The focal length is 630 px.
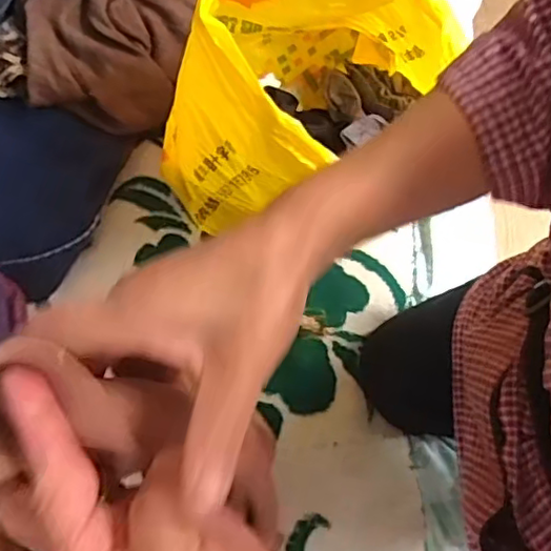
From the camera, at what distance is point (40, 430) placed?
0.923ft

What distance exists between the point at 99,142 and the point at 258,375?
668 mm

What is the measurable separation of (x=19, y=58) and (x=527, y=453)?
28.66 inches

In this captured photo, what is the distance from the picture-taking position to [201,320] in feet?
0.909

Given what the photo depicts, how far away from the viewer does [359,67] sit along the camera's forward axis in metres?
0.852

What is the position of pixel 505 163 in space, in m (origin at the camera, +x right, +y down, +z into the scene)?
(0.128, -0.061, 0.328)

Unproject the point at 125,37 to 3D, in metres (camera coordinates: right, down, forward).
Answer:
(-0.190, -0.313, 0.826)

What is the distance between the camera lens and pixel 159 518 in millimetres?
265

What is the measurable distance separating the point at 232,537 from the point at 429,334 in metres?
0.509

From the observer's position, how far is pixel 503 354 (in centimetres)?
46.5

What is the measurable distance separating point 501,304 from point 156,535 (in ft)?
1.130

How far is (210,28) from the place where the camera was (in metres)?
0.562

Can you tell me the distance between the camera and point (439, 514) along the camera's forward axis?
2.567 feet

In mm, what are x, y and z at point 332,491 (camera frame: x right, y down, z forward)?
(72, 232, 757)

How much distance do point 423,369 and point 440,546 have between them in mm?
198

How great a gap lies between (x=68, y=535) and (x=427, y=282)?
0.637 m

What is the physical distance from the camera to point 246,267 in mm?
280

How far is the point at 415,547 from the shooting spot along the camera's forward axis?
77.1 centimetres
